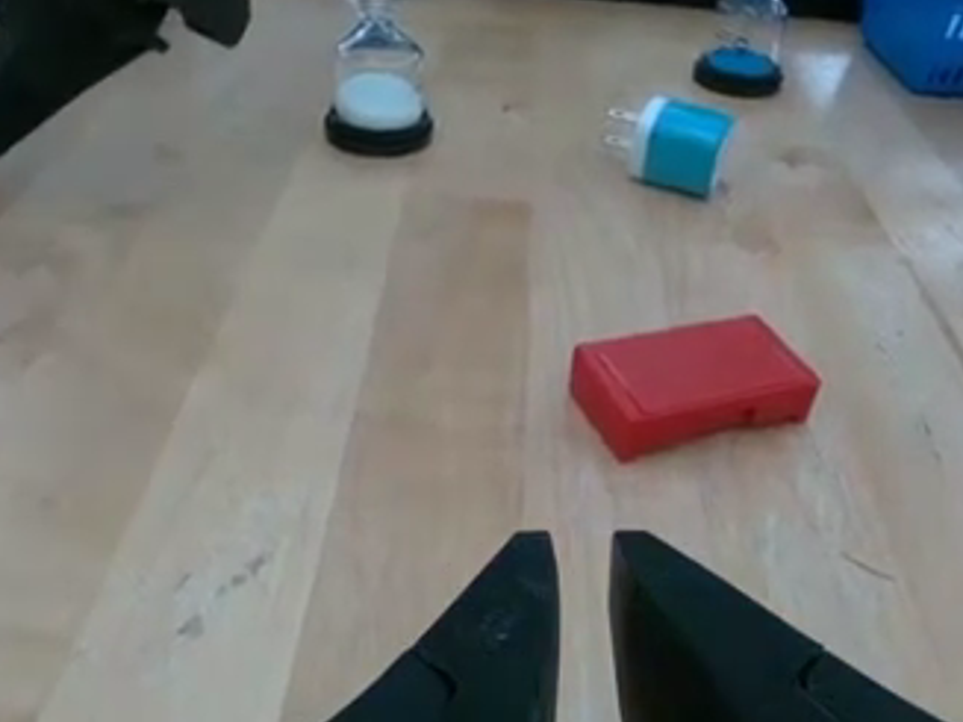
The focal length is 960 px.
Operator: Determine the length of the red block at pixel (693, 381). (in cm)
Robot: 6.5 centimeters
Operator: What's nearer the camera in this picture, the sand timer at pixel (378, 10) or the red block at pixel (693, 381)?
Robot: the red block
